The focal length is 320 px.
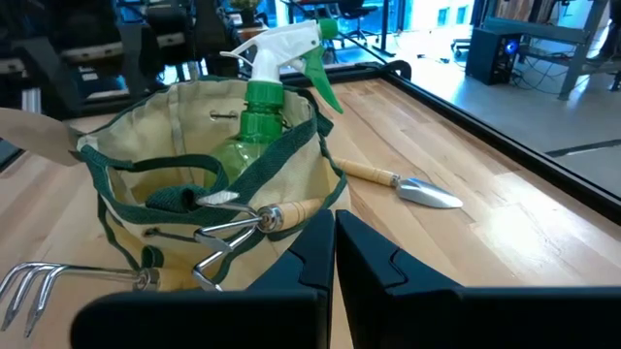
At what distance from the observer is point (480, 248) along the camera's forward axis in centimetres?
30.1

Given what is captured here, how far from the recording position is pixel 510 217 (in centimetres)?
33.2

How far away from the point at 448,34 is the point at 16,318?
4785mm

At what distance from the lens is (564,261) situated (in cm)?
28.1

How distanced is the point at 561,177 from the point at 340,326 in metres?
0.319

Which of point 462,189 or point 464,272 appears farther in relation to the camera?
point 462,189

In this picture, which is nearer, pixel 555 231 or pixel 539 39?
pixel 555 231

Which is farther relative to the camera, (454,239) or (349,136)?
(349,136)

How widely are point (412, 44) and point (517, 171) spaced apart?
433.5cm

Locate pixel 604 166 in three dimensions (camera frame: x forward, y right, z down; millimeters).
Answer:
(1920, 1818, -42)

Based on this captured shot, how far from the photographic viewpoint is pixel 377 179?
0.399 m

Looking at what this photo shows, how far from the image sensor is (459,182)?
1.285 ft

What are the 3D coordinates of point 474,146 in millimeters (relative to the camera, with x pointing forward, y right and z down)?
(462, 243, -39)

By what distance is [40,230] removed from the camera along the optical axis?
0.365 meters

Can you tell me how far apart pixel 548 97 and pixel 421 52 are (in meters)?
1.559

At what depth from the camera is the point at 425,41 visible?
4.237 m

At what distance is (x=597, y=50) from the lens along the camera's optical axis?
2.723m
